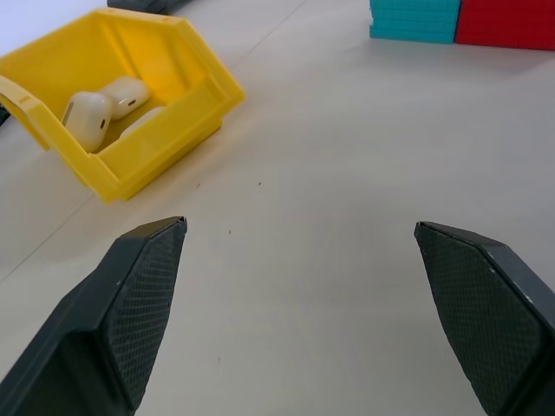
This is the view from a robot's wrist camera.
what is distance of pixel (153, 107) to the camera
Use metres. Answer: 0.349 meters
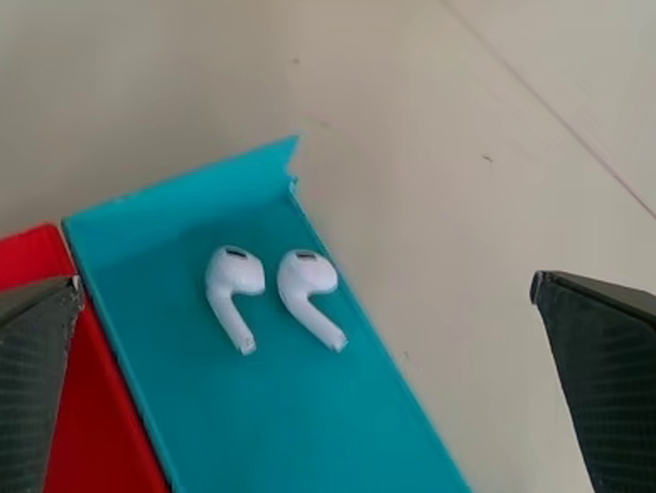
what is distance of pixel (398, 446) to the camera
Use metres. Answer: 0.212 meters
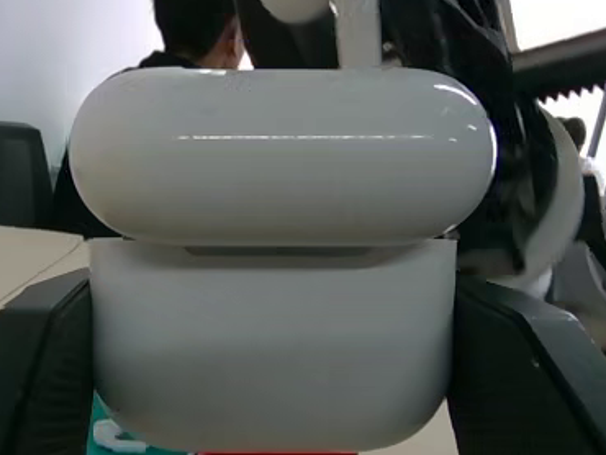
what is distance of pixel (131, 264) to the camera
Use metres. Answer: 0.085 meters
